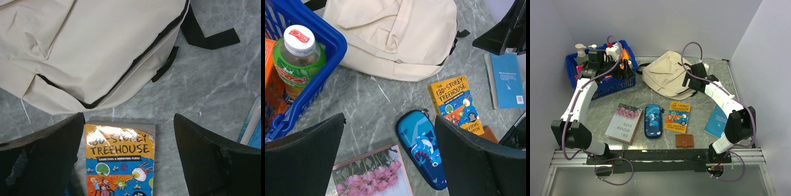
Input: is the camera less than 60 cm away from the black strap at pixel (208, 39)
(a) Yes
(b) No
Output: a
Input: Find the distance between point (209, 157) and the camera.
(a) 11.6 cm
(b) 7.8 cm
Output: b
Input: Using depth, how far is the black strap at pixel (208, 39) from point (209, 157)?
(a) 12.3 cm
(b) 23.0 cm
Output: b
